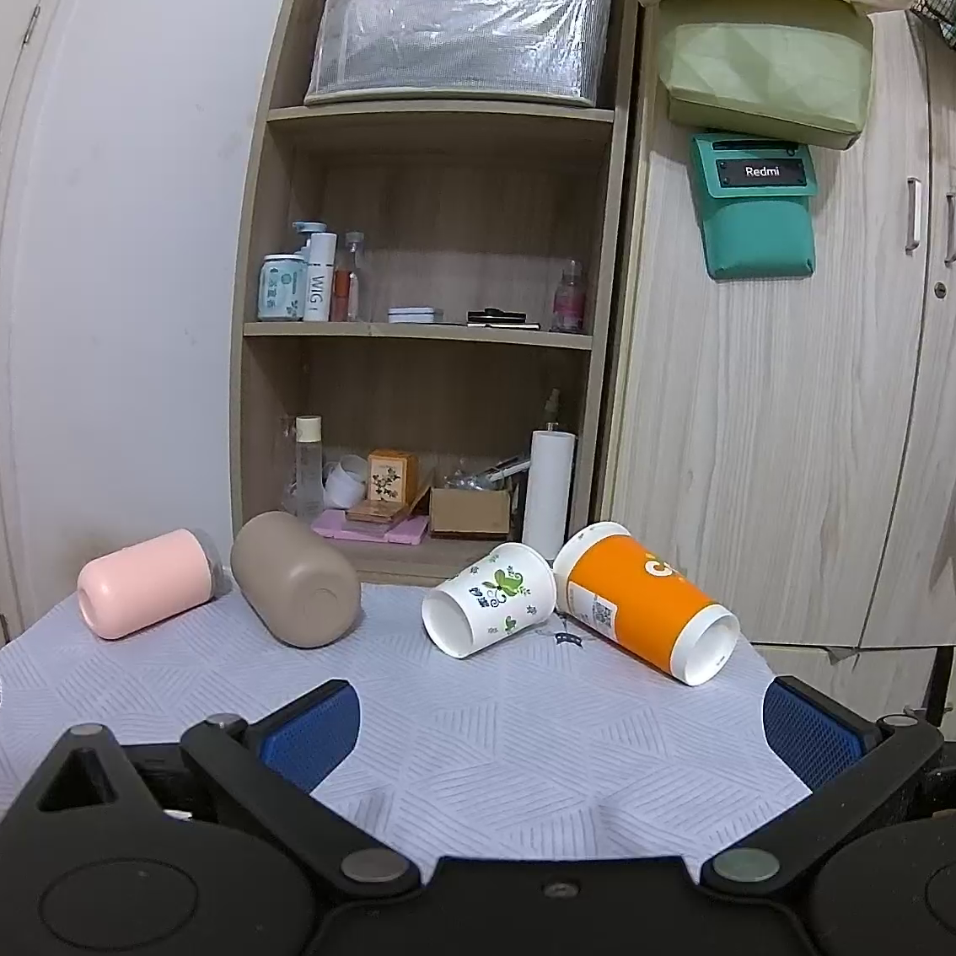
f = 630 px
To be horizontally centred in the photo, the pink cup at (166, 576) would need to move right.
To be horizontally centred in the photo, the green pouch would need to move left.
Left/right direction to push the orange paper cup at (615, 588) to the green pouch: right.
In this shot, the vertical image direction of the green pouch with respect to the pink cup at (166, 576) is up.
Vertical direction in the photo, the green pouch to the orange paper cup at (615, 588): down.
